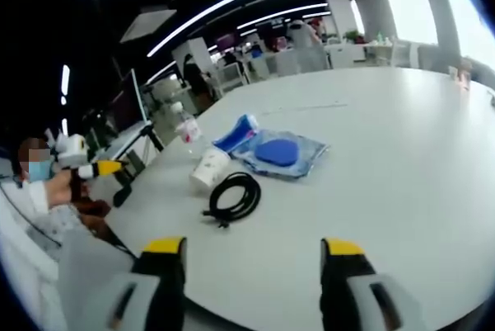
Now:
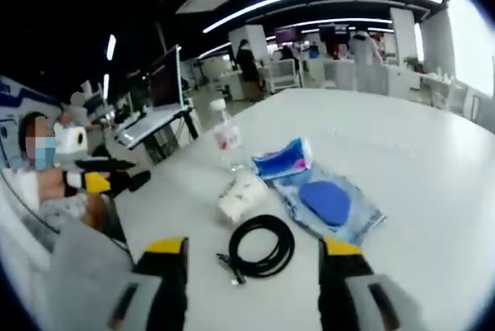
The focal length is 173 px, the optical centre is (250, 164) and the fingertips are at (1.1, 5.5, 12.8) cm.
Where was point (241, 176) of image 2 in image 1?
[205, 153]
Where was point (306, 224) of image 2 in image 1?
[265, 170]
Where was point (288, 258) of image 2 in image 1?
[257, 198]
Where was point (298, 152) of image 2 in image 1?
[247, 125]
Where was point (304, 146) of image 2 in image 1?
[250, 119]
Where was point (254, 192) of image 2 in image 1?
[219, 160]
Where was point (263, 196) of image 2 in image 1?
[226, 162]
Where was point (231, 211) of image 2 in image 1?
[204, 177]
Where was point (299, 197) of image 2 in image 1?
[255, 156]
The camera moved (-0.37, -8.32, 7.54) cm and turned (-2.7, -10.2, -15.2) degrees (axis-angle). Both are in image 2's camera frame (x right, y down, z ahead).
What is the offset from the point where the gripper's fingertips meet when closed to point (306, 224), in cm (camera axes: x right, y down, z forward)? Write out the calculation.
Same point in image 1: (265, 170)
Lens distortion: too large to triangulate
Depth by eye ≈ 25.3 cm
Right of the camera ≈ 8.9 cm
Down from the camera ≈ 9.5 cm
Offset = (right, down, depth) - fingertips = (8.9, 9.5, 25.3) - (1.1, 5.5, 12.8) = (7.8, 4.0, 12.5) cm
Would the fingertips close on that exact spot? no
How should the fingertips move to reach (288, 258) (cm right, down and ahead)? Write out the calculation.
Same point in image 1: (257, 198)
Lens distortion: too large to triangulate
Depth by eye ≈ 21.4 cm
Right of the camera ≈ 5.4 cm
Down from the camera ≈ 13.4 cm
Offset = (right, down, depth) - fingertips = (5.4, 13.4, 21.4) - (1.1, 5.5, 12.8) = (4.3, 7.9, 8.6) cm
Would the fingertips close on that exact spot? no
